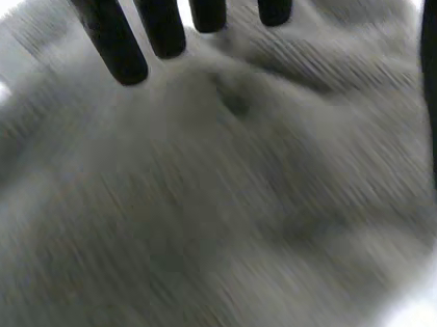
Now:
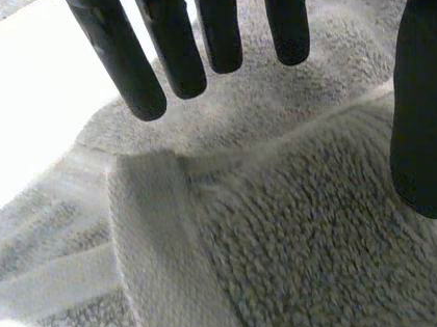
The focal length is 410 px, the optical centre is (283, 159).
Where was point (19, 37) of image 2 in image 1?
out of view
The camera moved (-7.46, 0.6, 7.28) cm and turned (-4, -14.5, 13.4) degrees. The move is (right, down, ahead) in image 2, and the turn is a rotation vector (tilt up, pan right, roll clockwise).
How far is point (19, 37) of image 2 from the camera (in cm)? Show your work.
Same point in image 1: out of view, so can't triangulate
Depth by eye ≈ 50.7 cm
